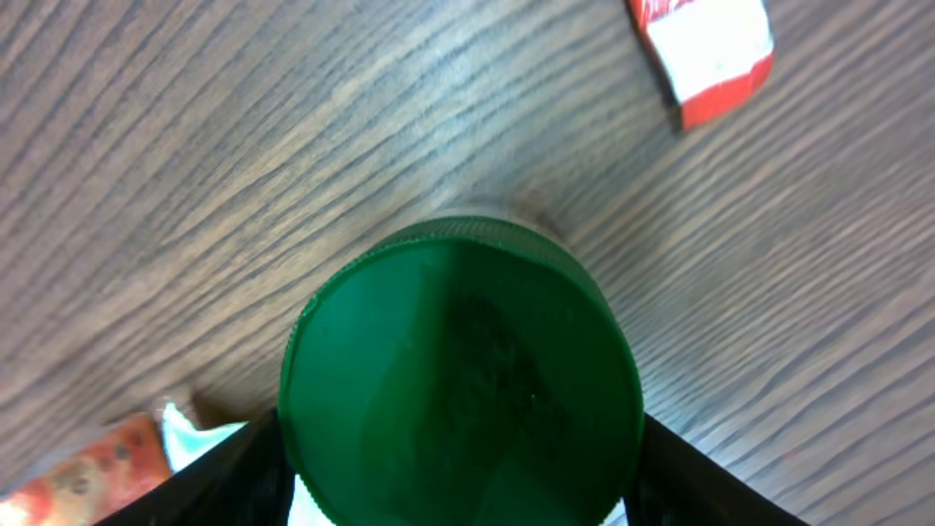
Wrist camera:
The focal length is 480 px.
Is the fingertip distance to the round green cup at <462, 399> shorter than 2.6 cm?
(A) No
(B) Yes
B
